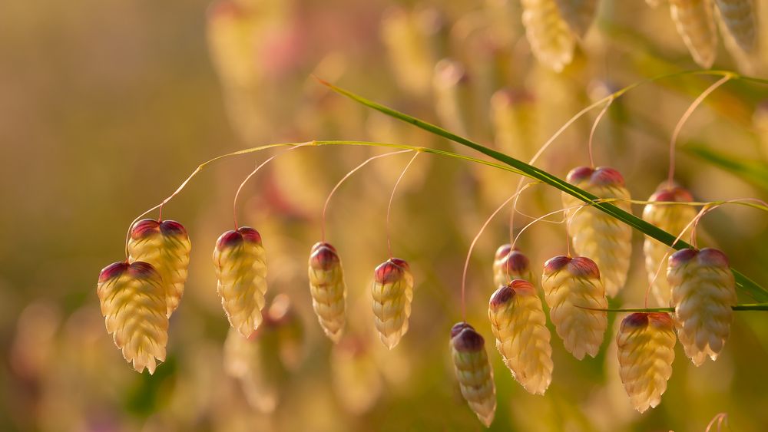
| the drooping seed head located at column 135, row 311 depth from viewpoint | 0.166 metres |
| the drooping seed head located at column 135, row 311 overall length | 0.015 metres |
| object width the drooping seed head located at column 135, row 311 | 0.008 metres |
